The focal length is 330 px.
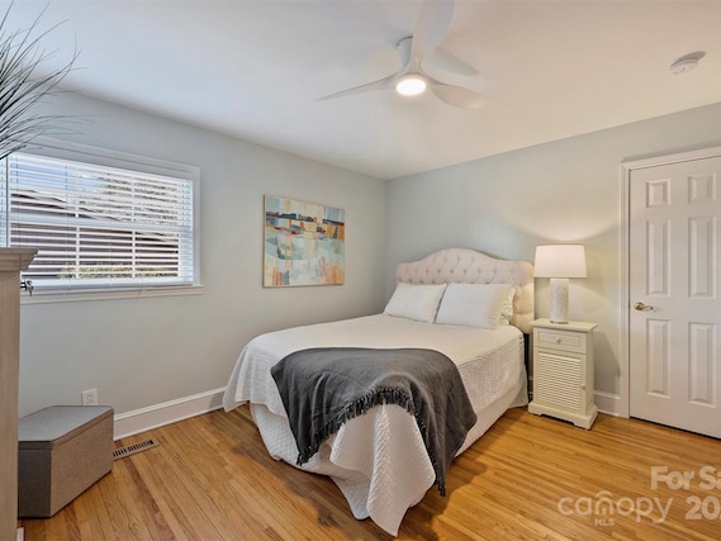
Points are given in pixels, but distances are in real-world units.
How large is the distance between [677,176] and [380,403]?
2.85 m

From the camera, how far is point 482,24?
1.59 meters

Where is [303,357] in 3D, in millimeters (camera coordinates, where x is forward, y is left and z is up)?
(2052, 346, -541)

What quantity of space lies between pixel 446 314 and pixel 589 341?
1.18 m

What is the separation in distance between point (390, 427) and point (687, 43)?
8.33 ft

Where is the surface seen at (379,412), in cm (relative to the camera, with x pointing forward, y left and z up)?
(157, -10, -68)

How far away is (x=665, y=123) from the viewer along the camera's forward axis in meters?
2.48

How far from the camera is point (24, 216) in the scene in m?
2.17

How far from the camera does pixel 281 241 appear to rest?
3.42 metres

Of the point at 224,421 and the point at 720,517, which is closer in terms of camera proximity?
the point at 720,517

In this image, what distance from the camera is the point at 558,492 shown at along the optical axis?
5.81 feet

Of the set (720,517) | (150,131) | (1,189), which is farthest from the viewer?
(150,131)

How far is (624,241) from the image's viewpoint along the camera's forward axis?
8.74 feet

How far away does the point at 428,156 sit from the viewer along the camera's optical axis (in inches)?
139

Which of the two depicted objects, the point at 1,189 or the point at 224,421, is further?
the point at 224,421

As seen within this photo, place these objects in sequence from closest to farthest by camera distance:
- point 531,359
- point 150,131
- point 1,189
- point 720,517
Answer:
point 720,517 < point 1,189 < point 150,131 < point 531,359

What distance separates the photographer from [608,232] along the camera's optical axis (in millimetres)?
2747

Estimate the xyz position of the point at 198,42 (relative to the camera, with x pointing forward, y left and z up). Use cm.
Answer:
(180, 86, 122)

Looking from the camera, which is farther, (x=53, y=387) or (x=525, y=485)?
(x=53, y=387)

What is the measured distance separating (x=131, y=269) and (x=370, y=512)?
2393mm

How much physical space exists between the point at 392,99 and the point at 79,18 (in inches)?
68.4

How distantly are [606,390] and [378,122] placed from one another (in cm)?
302

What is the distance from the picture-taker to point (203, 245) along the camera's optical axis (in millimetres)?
2918
